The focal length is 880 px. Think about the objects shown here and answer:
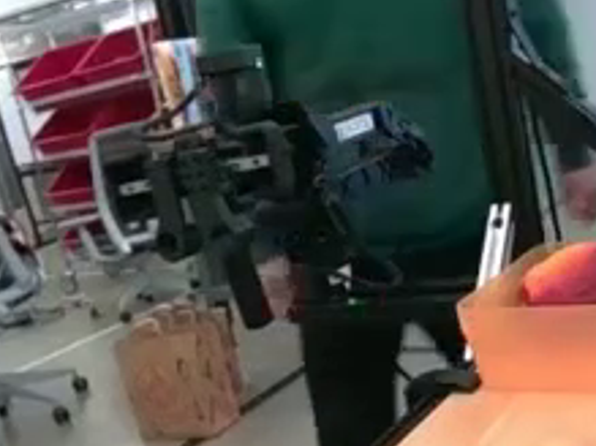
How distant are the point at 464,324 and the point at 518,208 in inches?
6.93

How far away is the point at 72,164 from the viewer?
3511mm

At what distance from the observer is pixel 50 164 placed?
3536 millimetres

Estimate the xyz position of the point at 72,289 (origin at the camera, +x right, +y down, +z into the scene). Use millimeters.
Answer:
(-847, 266, 3537)

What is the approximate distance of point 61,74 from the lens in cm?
347.9

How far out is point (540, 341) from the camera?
620 millimetres

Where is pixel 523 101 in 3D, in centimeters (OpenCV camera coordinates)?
(19.9, -10.6, 77.6)

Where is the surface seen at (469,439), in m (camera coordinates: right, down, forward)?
(0.115, 0.145, 0.576)

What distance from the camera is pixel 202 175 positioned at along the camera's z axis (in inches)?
30.08

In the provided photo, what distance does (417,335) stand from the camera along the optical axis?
2.881 ft

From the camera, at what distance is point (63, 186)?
346.3 cm

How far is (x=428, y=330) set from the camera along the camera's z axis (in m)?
0.878

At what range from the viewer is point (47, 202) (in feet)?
11.371
